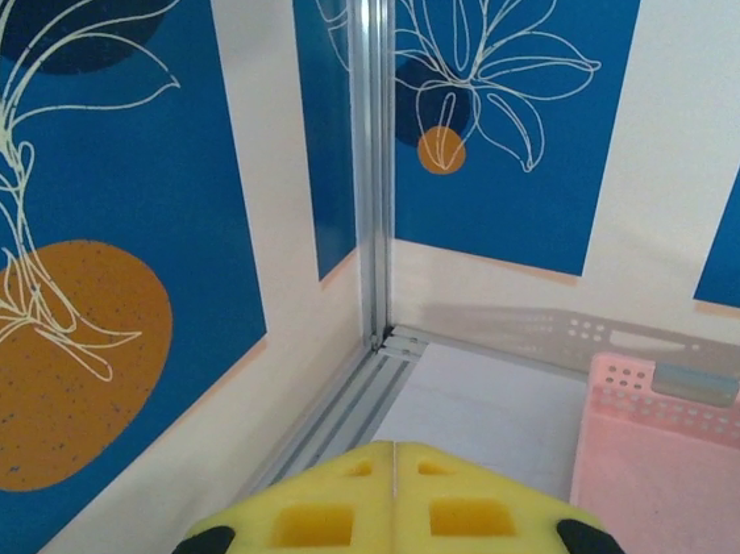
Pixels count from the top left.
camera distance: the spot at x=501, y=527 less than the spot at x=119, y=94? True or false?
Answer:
True.
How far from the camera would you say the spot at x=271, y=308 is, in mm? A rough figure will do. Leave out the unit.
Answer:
537
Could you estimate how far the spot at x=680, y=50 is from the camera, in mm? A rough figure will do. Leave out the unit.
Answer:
471
